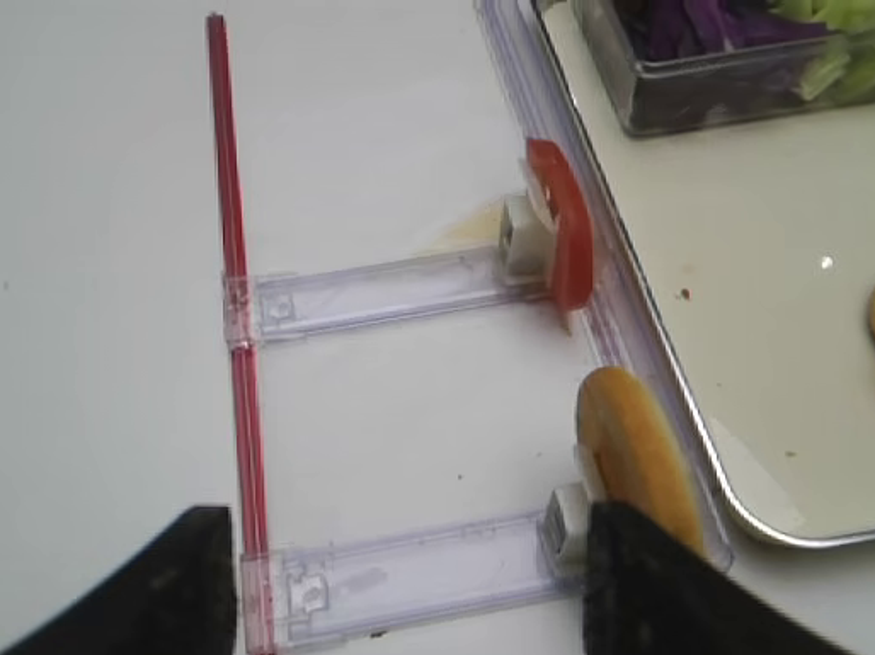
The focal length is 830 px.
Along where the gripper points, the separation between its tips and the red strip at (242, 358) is 26.0 cm.
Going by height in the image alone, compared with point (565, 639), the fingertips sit higher.
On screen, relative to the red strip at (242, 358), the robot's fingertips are lower.
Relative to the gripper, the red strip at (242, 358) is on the left.
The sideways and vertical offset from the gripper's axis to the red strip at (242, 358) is 7.4 cm left and 6.7 cm down.
